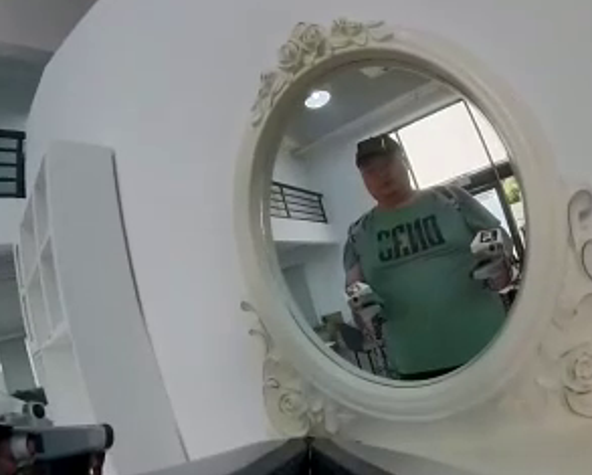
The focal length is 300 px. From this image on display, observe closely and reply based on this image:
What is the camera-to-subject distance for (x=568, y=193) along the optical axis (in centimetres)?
31.2

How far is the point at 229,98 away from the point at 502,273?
66.9 centimetres

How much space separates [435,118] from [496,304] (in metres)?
0.30

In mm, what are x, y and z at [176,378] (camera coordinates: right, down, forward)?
(-388, 442, 867)

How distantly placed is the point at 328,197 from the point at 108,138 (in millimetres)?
1090

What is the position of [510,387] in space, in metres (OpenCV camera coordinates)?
(0.307, 0.201, 0.341)

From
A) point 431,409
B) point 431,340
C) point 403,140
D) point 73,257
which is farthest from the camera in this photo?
point 73,257

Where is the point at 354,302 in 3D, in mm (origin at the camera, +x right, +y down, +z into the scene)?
(106, 114, 529)

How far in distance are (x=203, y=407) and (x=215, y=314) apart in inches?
12.54

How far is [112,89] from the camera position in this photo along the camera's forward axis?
117.6cm

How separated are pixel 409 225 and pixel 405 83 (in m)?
0.24

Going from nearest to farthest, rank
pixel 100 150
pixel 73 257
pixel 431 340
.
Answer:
pixel 431 340, pixel 73 257, pixel 100 150

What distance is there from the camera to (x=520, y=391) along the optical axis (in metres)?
0.33

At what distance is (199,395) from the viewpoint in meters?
0.80

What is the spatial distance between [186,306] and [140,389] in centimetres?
36.3

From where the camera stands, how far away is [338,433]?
497 millimetres

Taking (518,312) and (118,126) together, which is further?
(118,126)

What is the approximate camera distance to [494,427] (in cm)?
34.5

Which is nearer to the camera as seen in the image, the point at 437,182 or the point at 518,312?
the point at 518,312

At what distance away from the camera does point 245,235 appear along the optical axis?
618 millimetres

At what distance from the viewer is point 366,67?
1.740 feet

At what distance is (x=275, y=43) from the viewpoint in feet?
2.00

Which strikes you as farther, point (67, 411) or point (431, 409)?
point (67, 411)
